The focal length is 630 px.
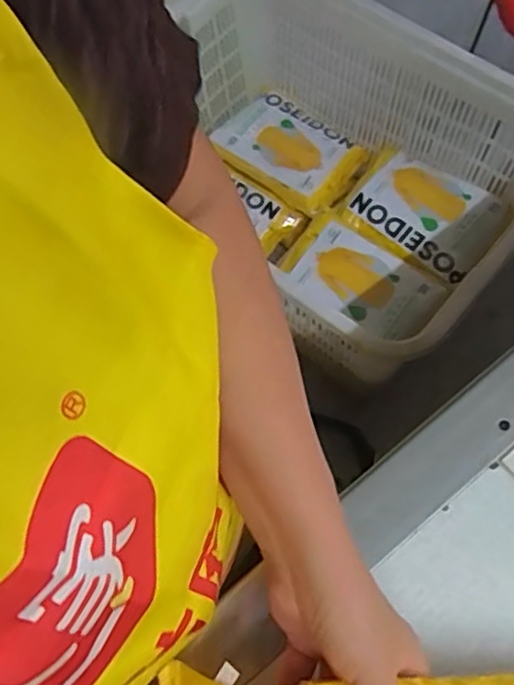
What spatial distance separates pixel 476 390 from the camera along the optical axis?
468 millimetres

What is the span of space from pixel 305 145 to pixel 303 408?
1.175 metres

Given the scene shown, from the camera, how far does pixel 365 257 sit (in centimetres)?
121.9

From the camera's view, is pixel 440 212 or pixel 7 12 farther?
pixel 440 212

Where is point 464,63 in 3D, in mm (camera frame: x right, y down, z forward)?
(377, -508, 1158)

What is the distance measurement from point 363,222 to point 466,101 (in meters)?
0.290

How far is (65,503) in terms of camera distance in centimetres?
19.8

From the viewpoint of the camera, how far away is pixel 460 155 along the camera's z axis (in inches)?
51.33

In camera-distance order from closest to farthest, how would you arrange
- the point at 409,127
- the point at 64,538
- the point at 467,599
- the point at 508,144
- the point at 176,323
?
the point at 64,538
the point at 176,323
the point at 467,599
the point at 508,144
the point at 409,127

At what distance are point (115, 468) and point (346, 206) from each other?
3.809 feet

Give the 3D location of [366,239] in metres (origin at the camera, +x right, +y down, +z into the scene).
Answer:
(0.216, -0.203, 1.246)

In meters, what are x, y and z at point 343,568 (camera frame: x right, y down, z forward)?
(0.043, 0.114, 0.315)

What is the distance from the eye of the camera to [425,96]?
1.256m

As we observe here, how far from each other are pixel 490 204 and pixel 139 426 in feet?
3.912

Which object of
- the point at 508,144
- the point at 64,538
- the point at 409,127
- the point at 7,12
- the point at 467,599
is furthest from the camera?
the point at 409,127

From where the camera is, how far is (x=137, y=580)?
0.234 metres

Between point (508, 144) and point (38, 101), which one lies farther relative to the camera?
point (508, 144)

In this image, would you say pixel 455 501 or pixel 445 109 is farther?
pixel 445 109

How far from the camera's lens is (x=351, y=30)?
1.247 metres

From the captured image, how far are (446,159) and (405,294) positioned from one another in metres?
0.353

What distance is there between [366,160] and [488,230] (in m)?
0.342

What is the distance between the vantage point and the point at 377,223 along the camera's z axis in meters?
1.286

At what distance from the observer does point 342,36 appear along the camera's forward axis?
4.142ft
